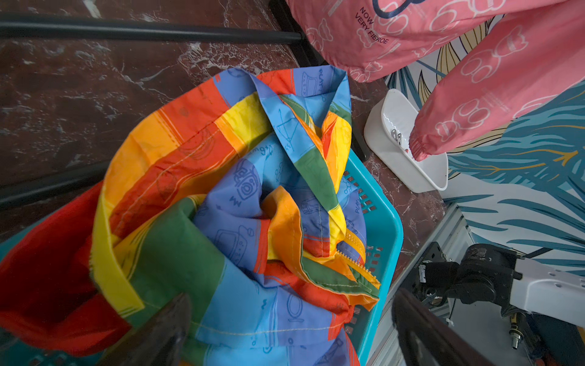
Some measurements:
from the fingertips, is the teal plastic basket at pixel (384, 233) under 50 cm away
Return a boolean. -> True
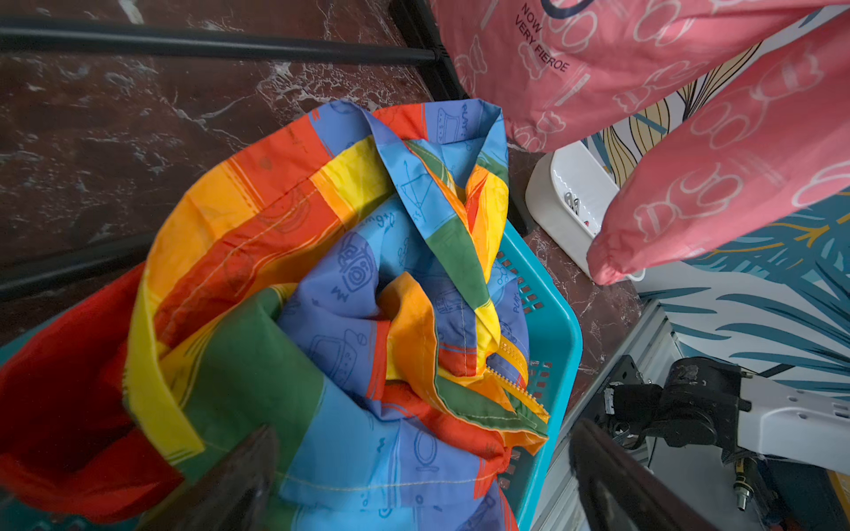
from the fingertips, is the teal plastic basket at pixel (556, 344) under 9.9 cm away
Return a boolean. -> False
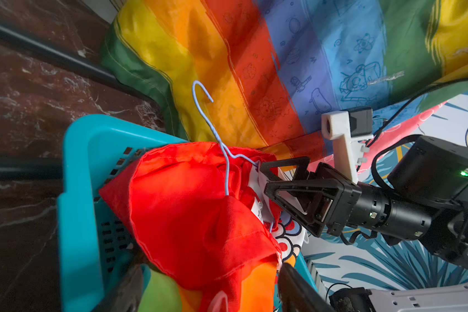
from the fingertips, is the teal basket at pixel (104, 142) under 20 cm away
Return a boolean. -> True
